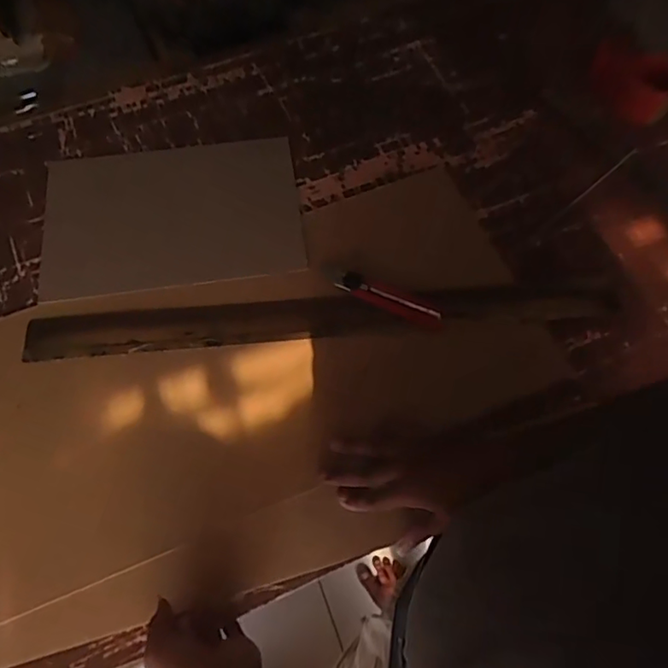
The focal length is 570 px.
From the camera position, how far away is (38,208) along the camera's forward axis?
78.3 centimetres

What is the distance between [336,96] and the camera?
884mm

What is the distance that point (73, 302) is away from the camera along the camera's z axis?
2.343ft

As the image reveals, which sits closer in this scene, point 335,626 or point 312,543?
point 312,543

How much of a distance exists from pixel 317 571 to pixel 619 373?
0.430 meters

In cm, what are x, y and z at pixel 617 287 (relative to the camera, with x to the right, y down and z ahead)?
(37.3, -6.1, 74.8)

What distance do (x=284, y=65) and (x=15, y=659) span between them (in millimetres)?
866

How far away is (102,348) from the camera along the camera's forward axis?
0.690 metres

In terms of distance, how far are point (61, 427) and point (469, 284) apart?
530mm

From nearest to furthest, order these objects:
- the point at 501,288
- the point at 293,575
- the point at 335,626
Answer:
the point at 293,575
the point at 501,288
the point at 335,626

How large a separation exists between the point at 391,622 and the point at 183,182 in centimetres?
62.0

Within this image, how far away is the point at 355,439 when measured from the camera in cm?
61.9

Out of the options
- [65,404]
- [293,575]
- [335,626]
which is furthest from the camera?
[335,626]

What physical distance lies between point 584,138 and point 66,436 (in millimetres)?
808

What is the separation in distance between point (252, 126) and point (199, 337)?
0.349m

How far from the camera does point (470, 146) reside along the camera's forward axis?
2.753 feet

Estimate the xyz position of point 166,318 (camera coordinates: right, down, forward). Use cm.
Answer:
(-21.0, -2.0, 71.3)

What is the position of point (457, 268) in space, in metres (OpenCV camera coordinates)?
(0.165, -0.087, 0.758)

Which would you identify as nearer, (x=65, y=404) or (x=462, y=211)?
(x=65, y=404)

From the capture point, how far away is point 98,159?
823 mm

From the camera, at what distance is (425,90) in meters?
0.892

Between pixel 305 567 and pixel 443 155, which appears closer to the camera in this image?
pixel 305 567

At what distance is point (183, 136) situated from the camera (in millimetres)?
848
